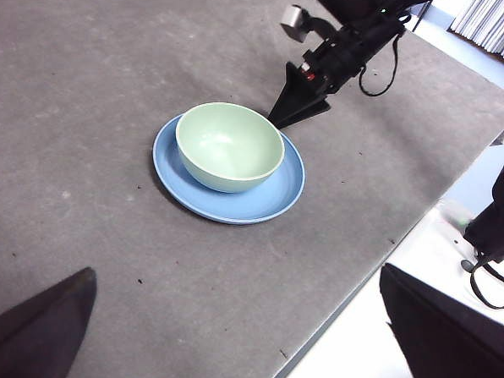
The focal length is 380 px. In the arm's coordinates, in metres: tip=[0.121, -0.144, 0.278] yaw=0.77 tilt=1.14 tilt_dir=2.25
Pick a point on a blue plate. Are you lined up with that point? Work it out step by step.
Blue plate: at (256, 205)
Where the gripper would land if it went straight down: below the picture
Offset right in the picture ≈ 0.070 m
Offset up in the picture ≈ 0.250 m
Picture right, in the arm's axes = (cos(yaw), sin(yaw)) = (cos(0.77), sin(0.77)) = (0.718, 0.696)
Picture up, in the arm's axes = (-sin(yaw), cos(yaw)) = (-0.696, 0.718)
Move = offset right × picture right + offset up × picture up = 0.070 × (0.718, 0.696) + 0.250 × (-0.696, 0.718) = (-0.124, 0.228) m
Goal = tip + move = (0.121, -0.144) + (-0.124, 0.228) = (-0.003, 0.084) m
Distance to move = √((-0.124)² + 0.228²) = 0.260 m
Lined up (within 0.02 m)? 0.260 ≥ 0.02, so no
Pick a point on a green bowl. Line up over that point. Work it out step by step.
Green bowl: at (230, 145)
Where the gripper would land if it went straight down: below the picture
Offset right in the picture ≈ 0.032 m
Offset up in the picture ≈ 0.342 m
Picture right, in the arm's axes = (cos(yaw), sin(yaw)) = (cos(0.77), sin(0.77)) = (0.718, 0.696)
Picture up, in the arm's axes = (-sin(yaw), cos(yaw)) = (-0.696, 0.718)
Move = offset right × picture right + offset up × picture up = 0.032 × (0.718, 0.696) + 0.342 × (-0.696, 0.718) = (-0.215, 0.268) m
Goal = tip + move = (0.121, -0.144) + (-0.215, 0.268) = (-0.094, 0.124) m
Distance to move = √((-0.215)² + 0.268²) = 0.344 m
Lined up before the move (within 0.02 m)? 0.344 ≥ 0.02, so no
